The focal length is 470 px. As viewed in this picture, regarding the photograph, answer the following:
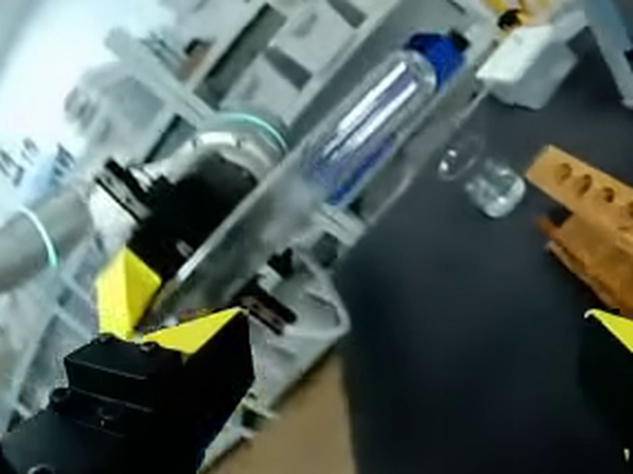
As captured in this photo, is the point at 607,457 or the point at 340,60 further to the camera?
the point at 340,60

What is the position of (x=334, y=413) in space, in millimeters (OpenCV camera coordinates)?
(49, 814, 2043)

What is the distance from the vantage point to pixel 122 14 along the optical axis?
7.227 feet

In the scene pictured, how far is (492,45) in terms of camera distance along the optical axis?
2003 mm

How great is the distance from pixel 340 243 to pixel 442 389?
192.1cm

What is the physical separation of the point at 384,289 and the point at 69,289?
2.40 meters

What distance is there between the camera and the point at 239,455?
2614mm

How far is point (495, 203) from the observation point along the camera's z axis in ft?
1.64

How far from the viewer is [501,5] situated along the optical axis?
1.60m

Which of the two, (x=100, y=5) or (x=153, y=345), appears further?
(x=100, y=5)

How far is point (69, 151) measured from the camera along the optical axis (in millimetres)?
2505

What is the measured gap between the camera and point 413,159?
7.211ft

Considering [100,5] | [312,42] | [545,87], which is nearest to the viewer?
[545,87]

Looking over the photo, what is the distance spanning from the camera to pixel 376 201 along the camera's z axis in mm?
2293

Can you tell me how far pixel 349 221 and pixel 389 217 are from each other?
4.190ft

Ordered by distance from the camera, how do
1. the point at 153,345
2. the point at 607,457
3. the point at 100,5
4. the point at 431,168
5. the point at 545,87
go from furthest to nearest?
the point at 100,5 → the point at 431,168 → the point at 545,87 → the point at 607,457 → the point at 153,345

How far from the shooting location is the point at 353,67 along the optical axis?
231.8 cm

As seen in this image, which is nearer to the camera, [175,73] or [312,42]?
[312,42]

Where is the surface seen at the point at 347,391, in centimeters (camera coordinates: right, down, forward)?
(3.2, 20.1, 58.1)

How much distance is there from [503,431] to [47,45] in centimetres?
289.5

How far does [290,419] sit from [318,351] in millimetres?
414

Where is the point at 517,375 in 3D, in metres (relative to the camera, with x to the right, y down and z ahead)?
(0.160, 0.122, 0.352)

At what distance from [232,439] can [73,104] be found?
6.748 ft
